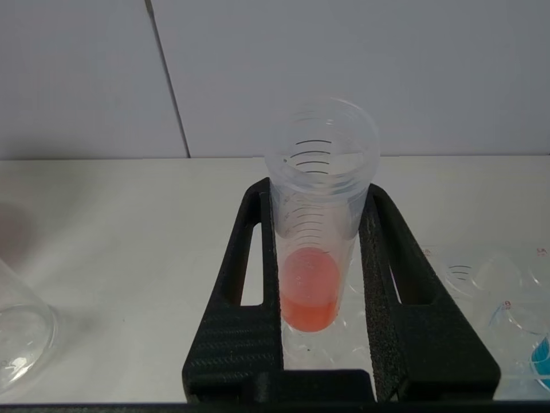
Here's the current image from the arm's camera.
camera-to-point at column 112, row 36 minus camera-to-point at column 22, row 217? Looks like -54 mm.
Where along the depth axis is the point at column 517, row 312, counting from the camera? 276 mm.
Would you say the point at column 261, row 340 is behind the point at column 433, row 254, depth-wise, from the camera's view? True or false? False.
